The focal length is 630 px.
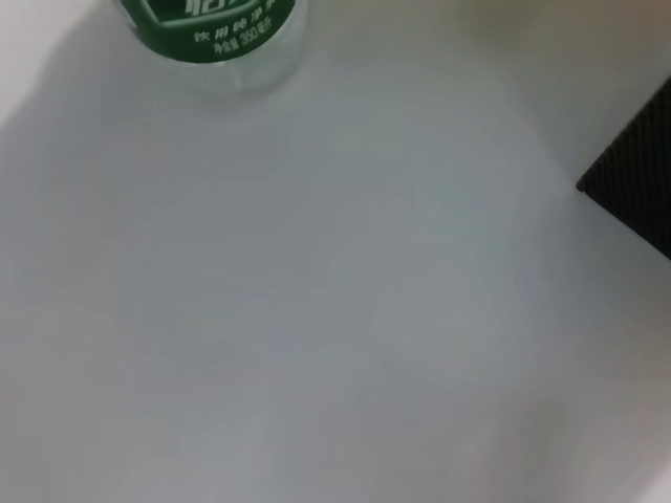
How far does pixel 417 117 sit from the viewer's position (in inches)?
8.79

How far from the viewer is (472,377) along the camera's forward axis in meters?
0.201

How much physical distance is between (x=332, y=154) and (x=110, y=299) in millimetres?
90

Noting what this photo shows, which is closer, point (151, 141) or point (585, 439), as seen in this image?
point (585, 439)

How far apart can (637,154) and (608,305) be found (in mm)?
54

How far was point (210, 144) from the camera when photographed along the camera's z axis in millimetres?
225

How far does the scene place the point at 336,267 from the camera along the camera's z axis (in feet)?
0.695

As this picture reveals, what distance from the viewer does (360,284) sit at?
0.689ft

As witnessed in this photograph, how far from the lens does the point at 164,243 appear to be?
8.55 inches

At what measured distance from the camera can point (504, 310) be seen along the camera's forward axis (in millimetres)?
205

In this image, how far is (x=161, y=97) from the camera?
0.755 ft

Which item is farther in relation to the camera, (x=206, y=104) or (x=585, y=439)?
(x=206, y=104)

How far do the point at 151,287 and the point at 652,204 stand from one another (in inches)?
6.26

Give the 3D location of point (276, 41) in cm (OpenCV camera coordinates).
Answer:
(-2.2, -7.1, 21.4)

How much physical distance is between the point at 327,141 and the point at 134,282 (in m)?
0.082

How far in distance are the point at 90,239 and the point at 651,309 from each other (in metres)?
0.186

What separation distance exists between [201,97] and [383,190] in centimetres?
7.4

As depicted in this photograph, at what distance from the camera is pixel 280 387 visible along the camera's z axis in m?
0.204

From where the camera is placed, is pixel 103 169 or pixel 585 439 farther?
pixel 103 169

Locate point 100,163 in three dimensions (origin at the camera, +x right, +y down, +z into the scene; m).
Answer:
(-0.085, -0.031, 0.225)

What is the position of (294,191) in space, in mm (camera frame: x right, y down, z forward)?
(-17, -21, 219)
